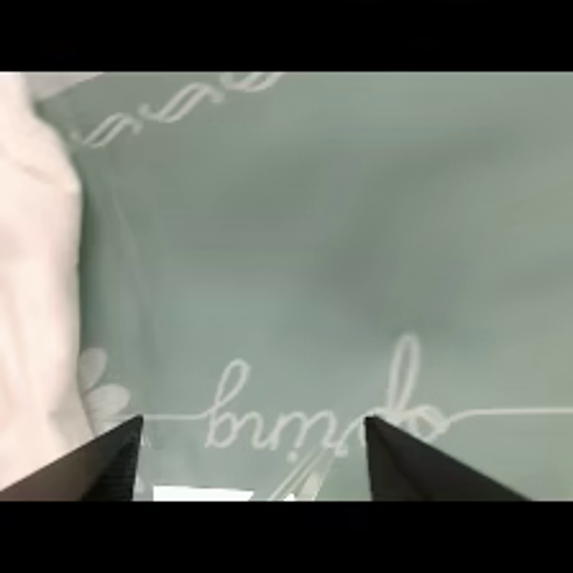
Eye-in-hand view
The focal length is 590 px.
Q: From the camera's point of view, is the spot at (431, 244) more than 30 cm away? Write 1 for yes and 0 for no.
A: 0
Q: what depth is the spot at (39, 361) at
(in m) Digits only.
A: 0.241
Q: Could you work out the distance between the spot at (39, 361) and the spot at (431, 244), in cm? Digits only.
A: 16.0
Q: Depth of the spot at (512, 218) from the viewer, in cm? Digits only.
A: 15.9
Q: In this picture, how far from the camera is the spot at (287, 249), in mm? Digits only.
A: 196
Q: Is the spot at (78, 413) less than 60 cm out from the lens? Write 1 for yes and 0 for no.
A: 1
